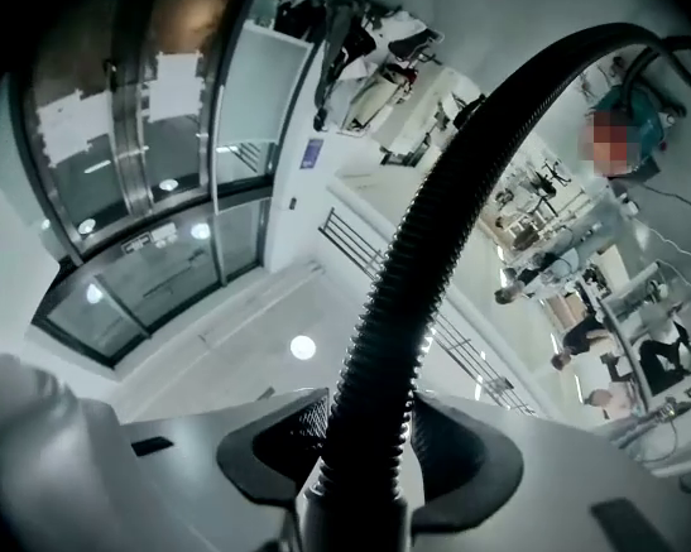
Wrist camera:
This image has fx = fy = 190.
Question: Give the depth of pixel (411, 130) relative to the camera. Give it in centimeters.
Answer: It's about 292.5 centimeters away.

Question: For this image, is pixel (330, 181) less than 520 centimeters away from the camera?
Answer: yes

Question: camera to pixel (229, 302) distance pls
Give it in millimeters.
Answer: The camera is 3508 millimeters from pixel (229, 302).

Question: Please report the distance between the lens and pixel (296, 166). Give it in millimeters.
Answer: Estimated at 2549 millimeters.

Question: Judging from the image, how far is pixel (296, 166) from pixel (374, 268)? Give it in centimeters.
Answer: I get 242.2 centimeters.

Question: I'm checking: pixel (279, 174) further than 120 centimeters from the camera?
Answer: yes

